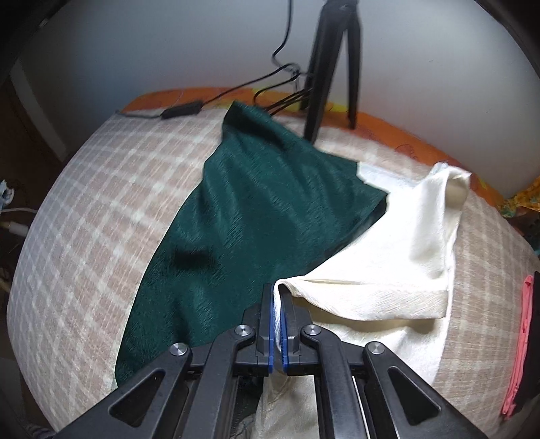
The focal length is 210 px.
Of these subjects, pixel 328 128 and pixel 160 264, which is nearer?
pixel 160 264

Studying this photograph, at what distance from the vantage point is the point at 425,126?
220 millimetres

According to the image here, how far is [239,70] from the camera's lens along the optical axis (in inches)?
10.26

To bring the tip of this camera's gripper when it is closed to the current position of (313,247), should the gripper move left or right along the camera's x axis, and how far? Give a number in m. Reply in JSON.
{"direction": "right", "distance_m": 0.027}

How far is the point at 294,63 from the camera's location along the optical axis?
224 mm

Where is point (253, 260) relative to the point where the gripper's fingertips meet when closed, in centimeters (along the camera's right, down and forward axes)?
(-1.3, -1.8, 0.9)

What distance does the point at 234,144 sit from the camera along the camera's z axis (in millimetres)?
175

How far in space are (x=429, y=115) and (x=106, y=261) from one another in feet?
1.356

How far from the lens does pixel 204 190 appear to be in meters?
0.154

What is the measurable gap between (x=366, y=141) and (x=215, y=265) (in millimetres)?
202

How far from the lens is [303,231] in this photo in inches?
5.53

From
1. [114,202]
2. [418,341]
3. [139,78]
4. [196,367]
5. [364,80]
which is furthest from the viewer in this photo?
[139,78]

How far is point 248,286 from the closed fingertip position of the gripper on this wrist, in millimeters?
16

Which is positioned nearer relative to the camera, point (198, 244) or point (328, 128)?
point (198, 244)

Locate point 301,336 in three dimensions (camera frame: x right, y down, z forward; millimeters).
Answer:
(12, 41, 77)

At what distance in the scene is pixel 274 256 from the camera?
0.139 meters

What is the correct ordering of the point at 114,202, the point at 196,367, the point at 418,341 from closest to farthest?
1. the point at 196,367
2. the point at 418,341
3. the point at 114,202

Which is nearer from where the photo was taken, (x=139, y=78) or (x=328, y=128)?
(x=328, y=128)

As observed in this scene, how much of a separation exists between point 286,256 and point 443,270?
0.126 metres

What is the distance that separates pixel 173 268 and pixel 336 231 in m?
0.118

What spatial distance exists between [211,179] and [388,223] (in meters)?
0.142

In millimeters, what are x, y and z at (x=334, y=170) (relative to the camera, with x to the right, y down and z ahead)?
(51, -50, 161)

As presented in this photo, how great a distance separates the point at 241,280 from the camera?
13.3 cm

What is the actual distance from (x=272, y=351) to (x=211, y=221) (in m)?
0.099

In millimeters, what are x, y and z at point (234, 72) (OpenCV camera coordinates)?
(-59, -258, 265)

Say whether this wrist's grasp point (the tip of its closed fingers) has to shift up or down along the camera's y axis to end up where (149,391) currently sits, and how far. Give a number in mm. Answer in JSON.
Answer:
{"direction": "down", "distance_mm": 18}

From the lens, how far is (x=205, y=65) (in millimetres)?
263
